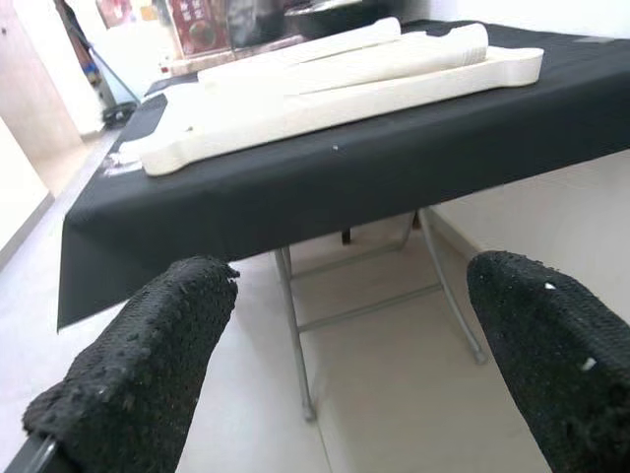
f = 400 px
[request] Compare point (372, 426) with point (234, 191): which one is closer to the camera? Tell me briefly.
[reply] Point (234, 191), it seems.
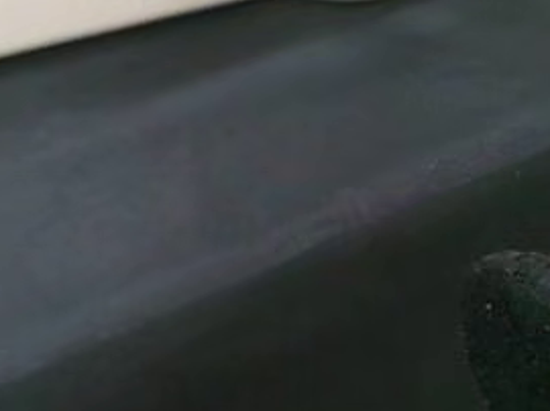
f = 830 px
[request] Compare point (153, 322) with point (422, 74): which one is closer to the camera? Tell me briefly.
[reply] Point (153, 322), it seems.
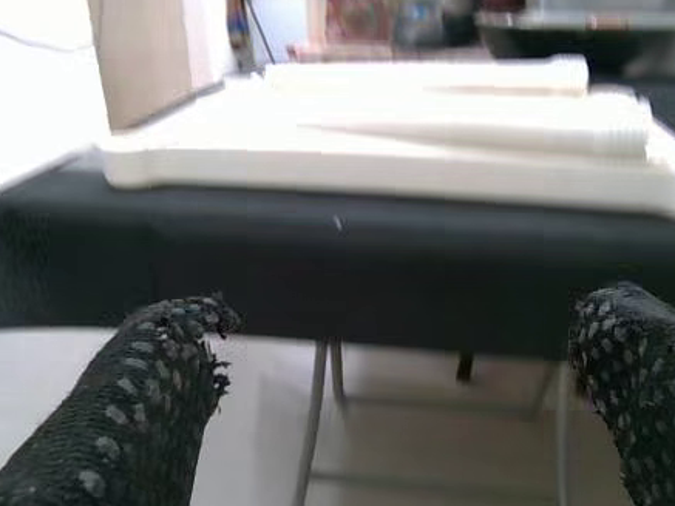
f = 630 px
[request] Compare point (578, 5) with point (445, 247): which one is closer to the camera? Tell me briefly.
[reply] Point (445, 247), it seems.
